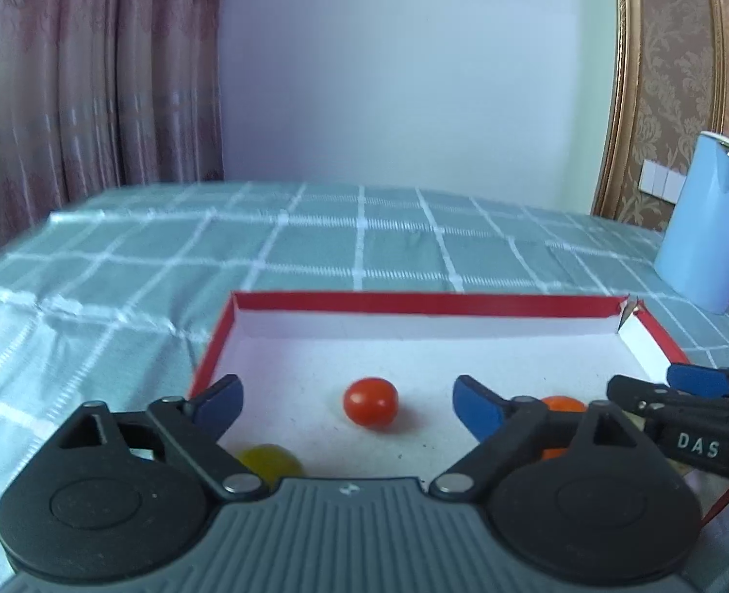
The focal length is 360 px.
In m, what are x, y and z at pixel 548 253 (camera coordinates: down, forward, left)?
(-0.052, 0.398, -0.224)

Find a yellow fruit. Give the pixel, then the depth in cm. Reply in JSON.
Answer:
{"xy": [268, 460], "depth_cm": 12.8}

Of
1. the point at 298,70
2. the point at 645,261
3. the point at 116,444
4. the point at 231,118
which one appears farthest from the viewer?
the point at 231,118

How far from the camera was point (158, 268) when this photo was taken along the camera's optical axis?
29.9 cm

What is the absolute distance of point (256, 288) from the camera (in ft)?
0.944

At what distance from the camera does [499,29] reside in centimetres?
75.4

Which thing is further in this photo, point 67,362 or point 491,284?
point 491,284

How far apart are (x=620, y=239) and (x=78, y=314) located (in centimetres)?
72.6

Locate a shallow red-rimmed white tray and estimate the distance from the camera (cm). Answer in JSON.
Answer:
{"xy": [427, 303], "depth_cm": 23.7}

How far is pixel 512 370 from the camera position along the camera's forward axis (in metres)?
0.223

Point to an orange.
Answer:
(561, 405)

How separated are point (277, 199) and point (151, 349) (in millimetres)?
312

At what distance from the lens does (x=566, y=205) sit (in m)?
0.949

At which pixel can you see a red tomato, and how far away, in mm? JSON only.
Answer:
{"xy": [370, 402], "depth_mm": 172}

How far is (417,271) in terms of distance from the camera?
13.17 inches

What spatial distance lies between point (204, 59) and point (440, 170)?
2.879 feet

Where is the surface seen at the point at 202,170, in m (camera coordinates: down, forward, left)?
(-0.445, 1.134, 0.569)

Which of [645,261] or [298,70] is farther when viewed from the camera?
[298,70]

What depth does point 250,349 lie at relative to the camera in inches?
8.73

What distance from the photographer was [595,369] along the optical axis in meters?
0.226

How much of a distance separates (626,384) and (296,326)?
21.4 cm
